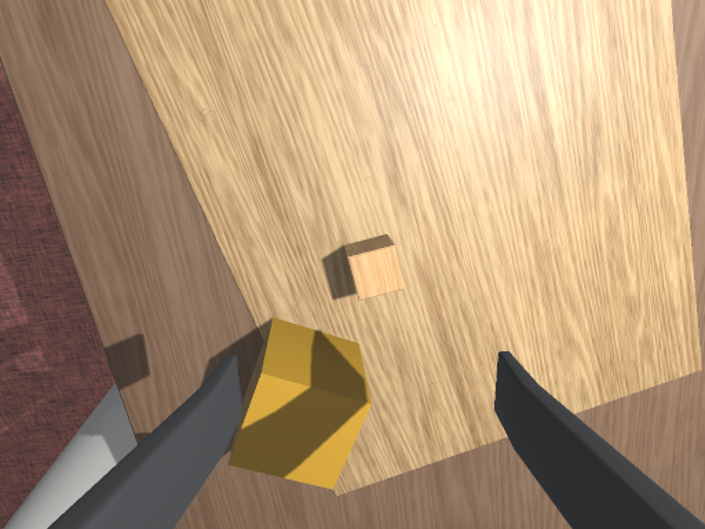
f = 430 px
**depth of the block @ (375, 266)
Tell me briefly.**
Depth: 223 millimeters.

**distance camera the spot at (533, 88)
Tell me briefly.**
227 millimeters from the camera.

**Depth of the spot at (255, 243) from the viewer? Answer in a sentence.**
It's about 240 millimeters away.

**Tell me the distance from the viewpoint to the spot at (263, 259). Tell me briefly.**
Approximately 243 millimeters.

